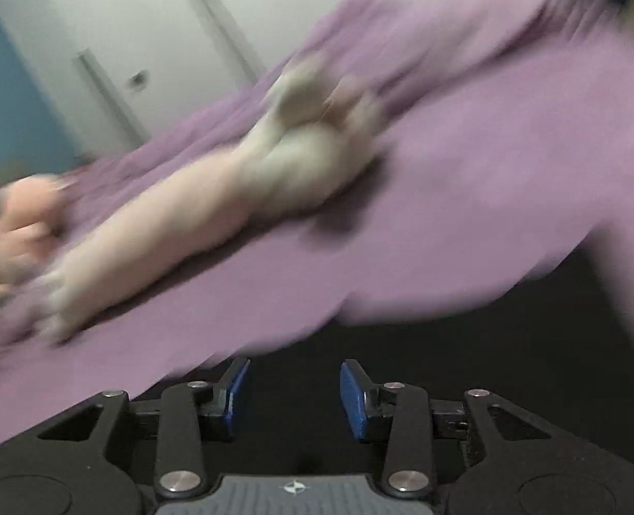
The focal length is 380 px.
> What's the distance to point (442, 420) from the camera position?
87 mm
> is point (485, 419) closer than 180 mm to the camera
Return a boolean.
true
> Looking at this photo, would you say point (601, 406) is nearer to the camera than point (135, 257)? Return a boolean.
true
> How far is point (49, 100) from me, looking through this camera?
1882 mm
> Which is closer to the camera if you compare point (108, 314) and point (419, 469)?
point (419, 469)
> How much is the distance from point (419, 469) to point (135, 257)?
513 mm
